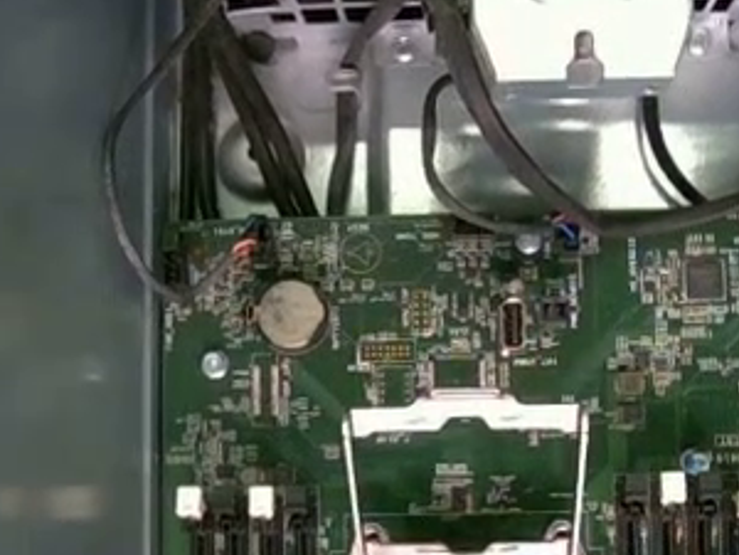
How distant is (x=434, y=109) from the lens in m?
0.296

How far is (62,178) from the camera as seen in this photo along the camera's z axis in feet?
0.784

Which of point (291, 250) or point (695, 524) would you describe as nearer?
point (695, 524)

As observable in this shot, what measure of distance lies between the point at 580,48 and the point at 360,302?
0.109 meters

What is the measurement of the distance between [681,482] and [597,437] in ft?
0.098

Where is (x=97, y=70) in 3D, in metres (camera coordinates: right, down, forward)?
(-0.070, -0.053, 0.264)

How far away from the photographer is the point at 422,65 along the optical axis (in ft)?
1.044

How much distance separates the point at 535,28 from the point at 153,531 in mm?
176

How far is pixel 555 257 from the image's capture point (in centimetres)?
29.0

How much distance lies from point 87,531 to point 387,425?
7.9 centimetres

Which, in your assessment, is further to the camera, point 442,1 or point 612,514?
point 612,514

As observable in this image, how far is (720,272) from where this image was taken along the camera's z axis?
0.284 metres

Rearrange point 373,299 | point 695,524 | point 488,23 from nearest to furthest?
point 488,23 < point 695,524 < point 373,299

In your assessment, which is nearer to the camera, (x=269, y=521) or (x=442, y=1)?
(x=442, y=1)

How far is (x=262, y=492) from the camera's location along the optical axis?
26.8 cm

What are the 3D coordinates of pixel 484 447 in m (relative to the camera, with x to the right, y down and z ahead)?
(0.034, 0.050, 0.282)

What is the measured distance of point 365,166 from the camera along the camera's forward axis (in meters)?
0.316

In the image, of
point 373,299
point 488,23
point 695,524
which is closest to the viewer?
point 488,23

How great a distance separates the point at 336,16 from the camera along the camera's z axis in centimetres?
31.0

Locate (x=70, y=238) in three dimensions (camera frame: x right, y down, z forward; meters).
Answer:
(-0.071, -0.009, 0.240)

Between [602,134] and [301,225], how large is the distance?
9.9cm

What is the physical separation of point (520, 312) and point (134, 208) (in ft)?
0.374

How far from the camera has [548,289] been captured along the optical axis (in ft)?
0.947
